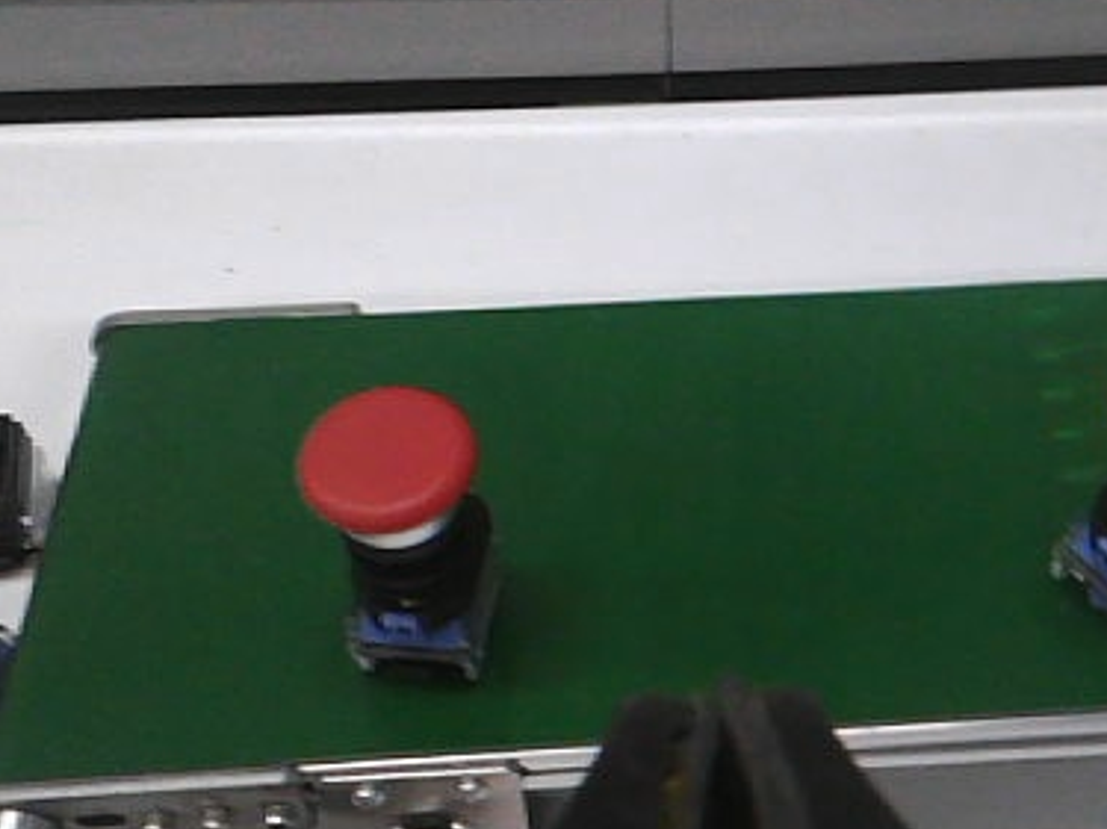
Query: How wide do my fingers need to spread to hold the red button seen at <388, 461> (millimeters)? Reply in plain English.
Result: Probably around 38 mm.
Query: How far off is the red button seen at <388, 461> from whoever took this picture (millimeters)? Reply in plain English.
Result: It's about 315 mm away.
